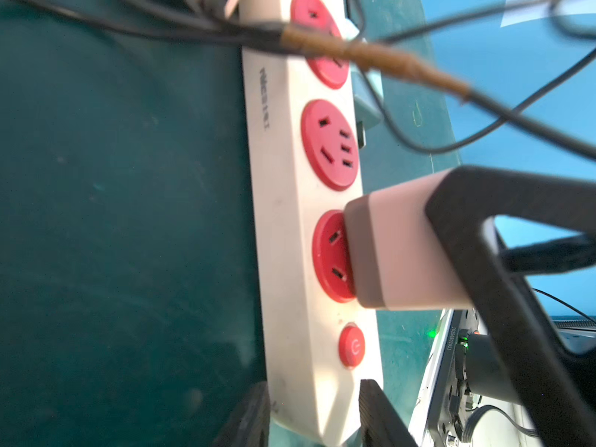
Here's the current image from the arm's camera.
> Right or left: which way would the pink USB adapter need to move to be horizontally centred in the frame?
left
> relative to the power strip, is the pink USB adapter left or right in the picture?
right
